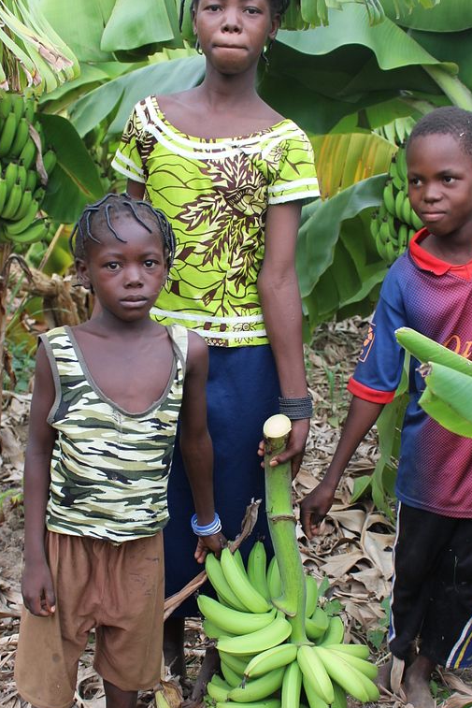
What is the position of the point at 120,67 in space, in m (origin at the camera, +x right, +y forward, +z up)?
(-0.47, 3.69, 1.16)

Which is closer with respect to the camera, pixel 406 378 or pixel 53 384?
pixel 53 384

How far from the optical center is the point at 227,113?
2035mm

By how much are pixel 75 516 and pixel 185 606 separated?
0.60 m

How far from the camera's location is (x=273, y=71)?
314 centimetres

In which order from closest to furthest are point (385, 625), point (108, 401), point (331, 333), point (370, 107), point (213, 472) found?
1. point (108, 401)
2. point (213, 472)
3. point (385, 625)
4. point (370, 107)
5. point (331, 333)

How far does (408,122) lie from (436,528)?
4134 millimetres

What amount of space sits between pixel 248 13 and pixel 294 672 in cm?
143

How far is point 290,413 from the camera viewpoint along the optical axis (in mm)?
2041

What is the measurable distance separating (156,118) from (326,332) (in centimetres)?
397

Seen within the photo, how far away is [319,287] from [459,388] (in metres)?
2.58

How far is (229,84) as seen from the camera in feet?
6.66

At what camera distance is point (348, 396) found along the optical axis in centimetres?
495

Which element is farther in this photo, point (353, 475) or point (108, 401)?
point (353, 475)

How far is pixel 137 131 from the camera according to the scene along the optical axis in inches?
81.3

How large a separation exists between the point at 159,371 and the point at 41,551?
45cm

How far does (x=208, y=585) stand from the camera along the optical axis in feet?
7.34

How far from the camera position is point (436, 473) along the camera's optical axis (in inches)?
84.1

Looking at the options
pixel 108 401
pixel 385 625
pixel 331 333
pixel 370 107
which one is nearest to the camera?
pixel 108 401

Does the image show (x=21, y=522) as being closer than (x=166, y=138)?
No

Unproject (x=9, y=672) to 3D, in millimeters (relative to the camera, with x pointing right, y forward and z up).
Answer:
(-694, 2639, -976)

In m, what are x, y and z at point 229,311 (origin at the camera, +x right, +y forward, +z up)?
(-0.02, 2.05, 0.10)

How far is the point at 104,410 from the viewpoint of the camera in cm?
178
